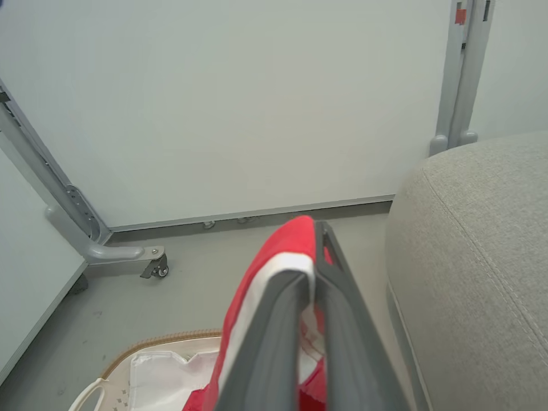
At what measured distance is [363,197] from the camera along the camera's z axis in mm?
743

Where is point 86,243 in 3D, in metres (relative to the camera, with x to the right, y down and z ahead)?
(-0.476, 0.097, 0.752)

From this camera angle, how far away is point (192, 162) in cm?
72.9

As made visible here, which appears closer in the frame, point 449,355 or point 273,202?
point 449,355

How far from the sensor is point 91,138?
2.328 feet

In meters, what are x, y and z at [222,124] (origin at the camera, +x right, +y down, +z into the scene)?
(-0.116, -0.188, 0.659)

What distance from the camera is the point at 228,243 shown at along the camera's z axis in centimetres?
84.0

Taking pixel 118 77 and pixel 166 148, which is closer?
pixel 118 77

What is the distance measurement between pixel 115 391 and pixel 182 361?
0.102m

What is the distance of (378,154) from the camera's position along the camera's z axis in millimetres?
668

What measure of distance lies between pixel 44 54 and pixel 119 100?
6.31 inches

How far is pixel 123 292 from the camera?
0.775m

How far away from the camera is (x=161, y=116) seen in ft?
2.167

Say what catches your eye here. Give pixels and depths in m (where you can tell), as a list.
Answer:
- basket (124,365): 0.449 m
- clothing (285,250)

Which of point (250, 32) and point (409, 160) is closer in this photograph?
point (250, 32)

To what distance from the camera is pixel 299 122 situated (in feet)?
2.098

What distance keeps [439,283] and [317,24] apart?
1.641 ft

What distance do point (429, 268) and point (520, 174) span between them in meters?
0.145
